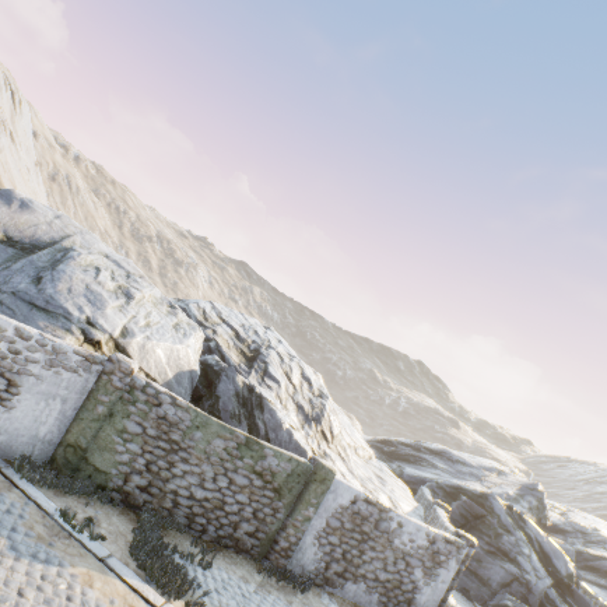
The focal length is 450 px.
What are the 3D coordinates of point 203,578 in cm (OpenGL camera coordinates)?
(-229, -623, -963)

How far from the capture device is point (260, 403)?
49.7ft

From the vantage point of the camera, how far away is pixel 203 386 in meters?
15.1

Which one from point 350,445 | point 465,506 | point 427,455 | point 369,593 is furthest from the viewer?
point 427,455

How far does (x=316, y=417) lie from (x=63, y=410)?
41.7ft

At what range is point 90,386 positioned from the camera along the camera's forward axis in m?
10.2

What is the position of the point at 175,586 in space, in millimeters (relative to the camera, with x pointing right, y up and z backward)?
(-2596, -5711, -8503)

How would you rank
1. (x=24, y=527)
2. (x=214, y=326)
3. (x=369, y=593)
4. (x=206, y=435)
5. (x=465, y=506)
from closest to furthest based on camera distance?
(x=24, y=527), (x=206, y=435), (x=369, y=593), (x=214, y=326), (x=465, y=506)

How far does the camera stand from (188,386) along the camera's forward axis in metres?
14.6

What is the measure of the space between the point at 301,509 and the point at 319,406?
978cm

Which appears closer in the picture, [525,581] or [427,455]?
[525,581]

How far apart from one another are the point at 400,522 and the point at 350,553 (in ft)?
5.91

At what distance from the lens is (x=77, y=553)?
788cm

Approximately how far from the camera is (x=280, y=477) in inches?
476

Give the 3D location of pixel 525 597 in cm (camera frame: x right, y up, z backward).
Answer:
(969, -1317, -2062)

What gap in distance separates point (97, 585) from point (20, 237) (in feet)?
35.9

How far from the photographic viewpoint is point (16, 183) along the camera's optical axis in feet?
119

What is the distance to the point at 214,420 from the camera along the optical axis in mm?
11393

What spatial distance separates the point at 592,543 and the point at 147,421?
32402mm

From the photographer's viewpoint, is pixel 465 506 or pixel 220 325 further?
pixel 465 506

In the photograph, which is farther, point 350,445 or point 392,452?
point 392,452

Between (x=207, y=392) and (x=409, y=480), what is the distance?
1782 cm

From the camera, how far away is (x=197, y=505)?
37.0 ft
